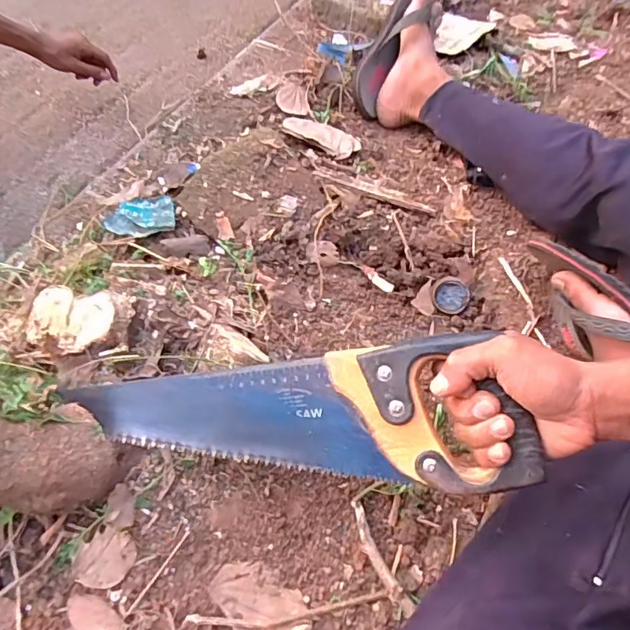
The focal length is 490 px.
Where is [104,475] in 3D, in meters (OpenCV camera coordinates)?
(-0.176, 0.134, 0.410)

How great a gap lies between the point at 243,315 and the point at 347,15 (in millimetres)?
583

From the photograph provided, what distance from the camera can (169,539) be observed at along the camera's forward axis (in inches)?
16.67

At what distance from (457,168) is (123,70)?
0.737 m

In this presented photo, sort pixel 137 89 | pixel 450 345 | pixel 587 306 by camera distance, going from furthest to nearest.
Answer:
pixel 137 89 > pixel 587 306 > pixel 450 345

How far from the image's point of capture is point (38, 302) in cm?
52.7

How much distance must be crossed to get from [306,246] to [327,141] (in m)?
0.188

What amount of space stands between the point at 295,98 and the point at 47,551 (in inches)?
25.38

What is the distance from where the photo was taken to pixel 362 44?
808 millimetres

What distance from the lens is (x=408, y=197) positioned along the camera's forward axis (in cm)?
61.7

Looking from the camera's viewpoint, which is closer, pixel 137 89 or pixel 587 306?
pixel 587 306

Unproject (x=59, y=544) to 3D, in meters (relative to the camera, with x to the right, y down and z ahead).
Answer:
(-0.220, 0.197, 0.423)

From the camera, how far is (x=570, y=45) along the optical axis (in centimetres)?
79.7

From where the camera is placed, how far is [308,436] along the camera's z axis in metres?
0.379

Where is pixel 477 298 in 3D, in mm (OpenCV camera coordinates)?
(182, -19, 552)

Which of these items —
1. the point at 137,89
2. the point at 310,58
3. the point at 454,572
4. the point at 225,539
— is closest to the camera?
the point at 454,572

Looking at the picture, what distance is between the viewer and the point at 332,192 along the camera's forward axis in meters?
0.621

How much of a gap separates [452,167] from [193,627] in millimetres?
600

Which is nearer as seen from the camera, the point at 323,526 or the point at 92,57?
the point at 323,526

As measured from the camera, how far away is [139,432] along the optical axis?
409 millimetres

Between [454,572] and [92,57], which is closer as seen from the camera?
[454,572]

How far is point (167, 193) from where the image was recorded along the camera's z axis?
25.16 inches

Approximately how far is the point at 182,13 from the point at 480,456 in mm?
1191
